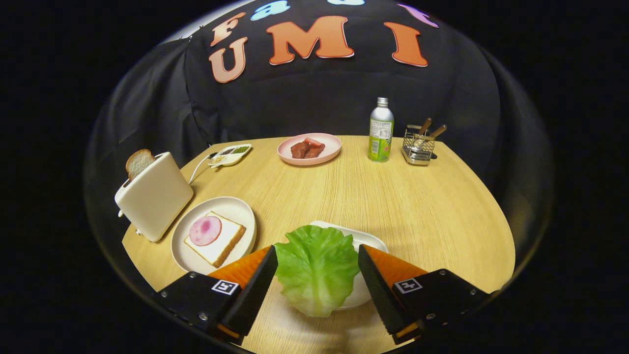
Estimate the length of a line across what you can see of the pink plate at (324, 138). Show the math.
Physical size ≈ 20.0 cm
Edge pixels: (278, 152), (340, 146)
Size in the image = √((340 - 278)² + (152 - 146)²) = 62 px
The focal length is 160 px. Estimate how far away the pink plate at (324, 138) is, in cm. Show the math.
Distance from the camera = focal length · physical size / size in the image = 160 · 20.0 / 62 = 51.6 cm
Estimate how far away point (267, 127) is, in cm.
75.0
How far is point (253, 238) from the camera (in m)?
0.217
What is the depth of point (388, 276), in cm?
8.3
